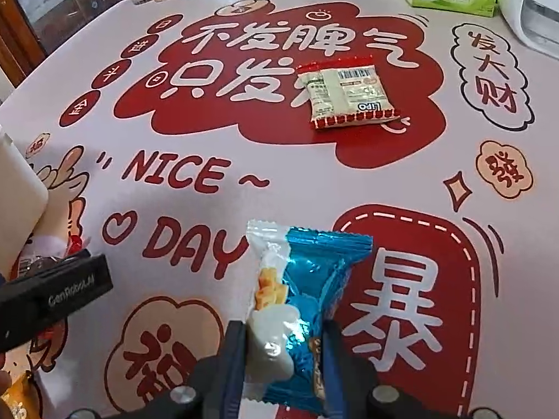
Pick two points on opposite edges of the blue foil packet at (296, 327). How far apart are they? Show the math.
Physical size ≈ 6.5 cm
Edges: (286, 405), (310, 229)
Apparent size = √((310 - 286)² + (405 - 229)²) = 178 px
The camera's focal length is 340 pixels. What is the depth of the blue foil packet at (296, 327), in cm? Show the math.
Depth = focal length · physical size / apparent size = 340 · 6.5 / 178 = 12.4 cm
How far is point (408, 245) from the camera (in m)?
0.189
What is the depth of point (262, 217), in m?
0.212
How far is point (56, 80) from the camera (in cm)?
39.6
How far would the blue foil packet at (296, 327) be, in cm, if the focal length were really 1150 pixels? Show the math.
Depth = focal length · physical size / apparent size = 1150 · 6.5 / 178 = 42.0 cm
